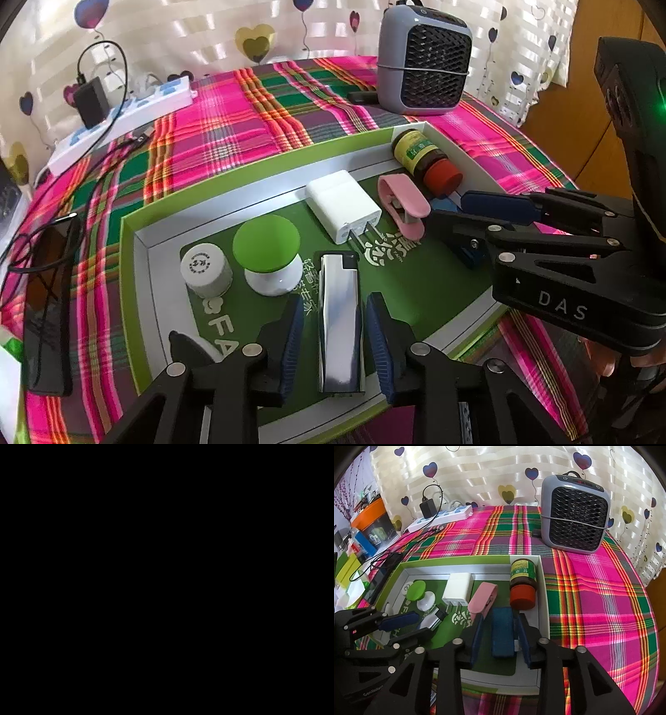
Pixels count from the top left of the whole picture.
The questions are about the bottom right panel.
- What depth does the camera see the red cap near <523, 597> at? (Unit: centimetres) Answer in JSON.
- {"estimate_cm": 12.3}
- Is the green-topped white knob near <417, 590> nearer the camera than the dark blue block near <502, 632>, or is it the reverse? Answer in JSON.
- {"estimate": "dark blue block"}
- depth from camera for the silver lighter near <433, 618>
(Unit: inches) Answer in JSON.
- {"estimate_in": 5.3}
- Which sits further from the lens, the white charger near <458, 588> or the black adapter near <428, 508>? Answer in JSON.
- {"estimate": "black adapter"}
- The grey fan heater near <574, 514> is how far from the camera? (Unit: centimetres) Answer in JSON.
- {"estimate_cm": 14.1}
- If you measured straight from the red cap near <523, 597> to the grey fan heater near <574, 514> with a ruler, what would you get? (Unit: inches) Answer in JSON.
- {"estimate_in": 5.7}
